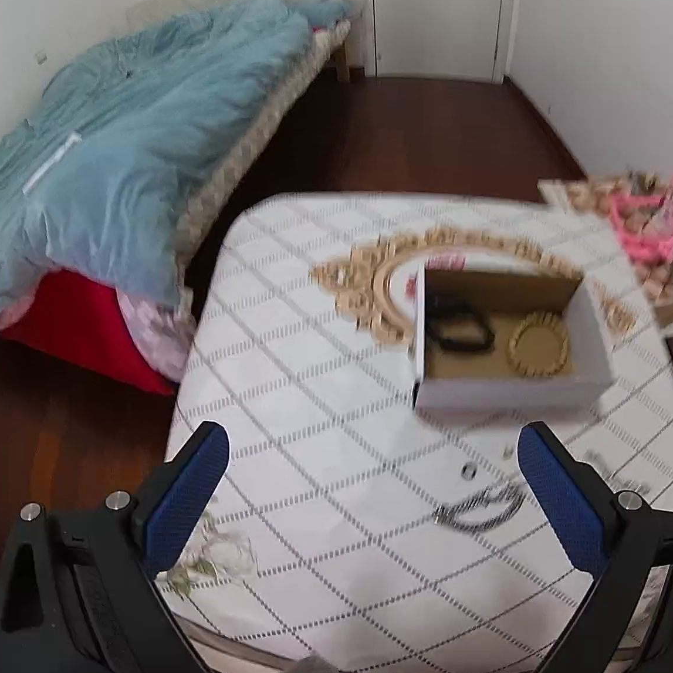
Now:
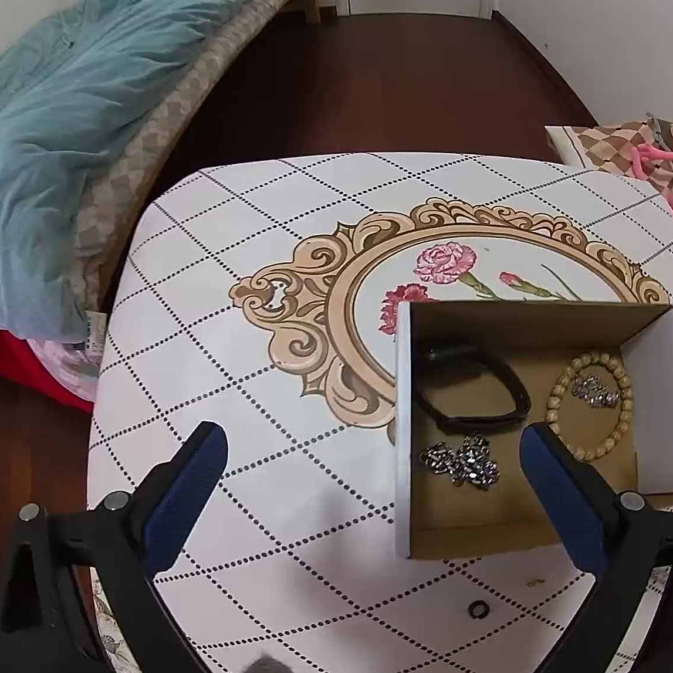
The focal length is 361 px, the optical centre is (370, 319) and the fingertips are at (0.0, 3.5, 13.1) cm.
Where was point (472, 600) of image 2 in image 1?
[464, 464]
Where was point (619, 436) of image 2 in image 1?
[559, 366]
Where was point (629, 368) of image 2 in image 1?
[566, 325]
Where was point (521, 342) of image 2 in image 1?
[494, 303]
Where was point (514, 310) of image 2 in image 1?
[486, 277]
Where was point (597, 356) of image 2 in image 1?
[543, 313]
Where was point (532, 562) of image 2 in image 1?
[503, 439]
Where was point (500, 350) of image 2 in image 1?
[480, 306]
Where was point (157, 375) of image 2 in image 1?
[254, 319]
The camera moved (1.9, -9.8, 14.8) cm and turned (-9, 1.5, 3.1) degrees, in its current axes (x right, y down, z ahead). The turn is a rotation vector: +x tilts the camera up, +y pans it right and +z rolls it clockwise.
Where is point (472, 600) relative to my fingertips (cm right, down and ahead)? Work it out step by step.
Same point in image 1: (464, 464)
Lens distortion: too large to triangulate
Depth ≈ 16.8 cm
Right of the camera ≈ 6.4 cm
Down from the camera ≈ 17.5 cm
From the fingertips = (right, down, depth) - fingertips = (6.4, 17.5, 16.8) - (0.0, 3.5, 13.1) = (6.4, 14.0, 3.7) cm
Is that point where the fingertips would close? no
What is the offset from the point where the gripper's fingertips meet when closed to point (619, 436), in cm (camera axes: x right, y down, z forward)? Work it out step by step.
Same point in image 1: (559, 366)
Lens distortion: too large to triangulate
Depth ≈ 19.7 cm
Right of the camera ≈ 17.3 cm
Down from the camera ≈ 8.1 cm
From the fingertips = (right, down, depth) - fingertips = (17.3, 8.1, 19.7) - (0.0, 3.5, 13.1) = (17.3, 4.6, 6.6) cm
Is that point where the fingertips would close? no
